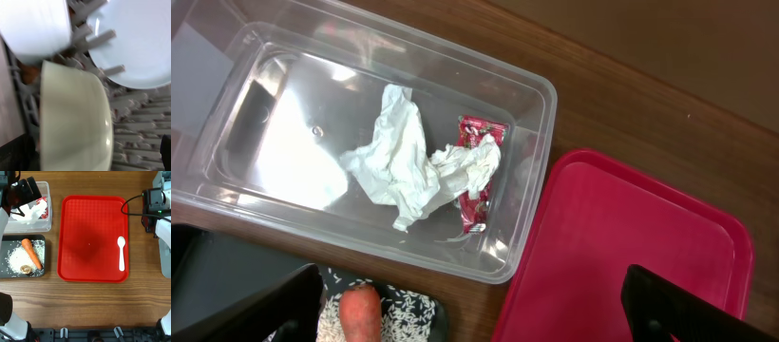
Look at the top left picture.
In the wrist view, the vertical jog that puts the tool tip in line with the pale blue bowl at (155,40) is 3.4 cm up.
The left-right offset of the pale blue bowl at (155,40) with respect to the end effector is 9.3 cm right.
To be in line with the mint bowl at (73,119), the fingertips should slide 1.5 cm left.
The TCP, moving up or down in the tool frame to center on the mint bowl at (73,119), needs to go 0.9 cm up.
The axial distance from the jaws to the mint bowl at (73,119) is 1.1 cm.
